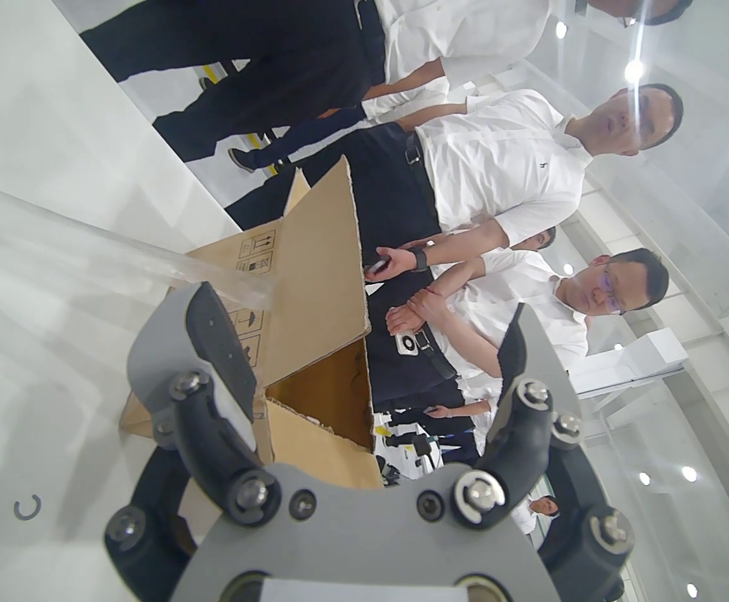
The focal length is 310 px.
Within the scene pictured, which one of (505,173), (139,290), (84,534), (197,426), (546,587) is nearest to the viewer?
(546,587)

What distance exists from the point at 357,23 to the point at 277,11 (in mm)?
190

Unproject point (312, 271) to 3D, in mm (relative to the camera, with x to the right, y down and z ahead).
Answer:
(-47, -27, 277)

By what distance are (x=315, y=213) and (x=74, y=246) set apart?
201 mm

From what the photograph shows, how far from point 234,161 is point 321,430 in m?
2.021

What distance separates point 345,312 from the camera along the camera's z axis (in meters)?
0.219

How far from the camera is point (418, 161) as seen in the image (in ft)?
2.931

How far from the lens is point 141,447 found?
0.984 feet

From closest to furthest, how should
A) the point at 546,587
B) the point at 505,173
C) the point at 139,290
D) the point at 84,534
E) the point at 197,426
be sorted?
the point at 546,587 < the point at 197,426 < the point at 84,534 < the point at 139,290 < the point at 505,173

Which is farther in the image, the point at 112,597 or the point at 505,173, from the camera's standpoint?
the point at 505,173

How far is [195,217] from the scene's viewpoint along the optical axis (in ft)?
1.539

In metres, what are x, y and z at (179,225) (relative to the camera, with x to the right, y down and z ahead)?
(-0.271, -0.110, 0.431)

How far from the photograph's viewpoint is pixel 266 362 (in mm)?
259

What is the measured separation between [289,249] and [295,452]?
0.661 feet

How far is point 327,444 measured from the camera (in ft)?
1.072

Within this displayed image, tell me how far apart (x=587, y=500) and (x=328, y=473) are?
274mm

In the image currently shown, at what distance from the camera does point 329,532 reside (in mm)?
53

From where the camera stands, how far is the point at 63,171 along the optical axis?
286 millimetres

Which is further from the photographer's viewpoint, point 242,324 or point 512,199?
point 512,199

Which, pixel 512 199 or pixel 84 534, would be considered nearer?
pixel 84 534

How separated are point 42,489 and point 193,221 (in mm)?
368

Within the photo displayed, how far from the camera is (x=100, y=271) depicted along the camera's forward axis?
12.06 inches

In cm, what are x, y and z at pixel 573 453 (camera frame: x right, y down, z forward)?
(5.3, 3.9, 7.5)
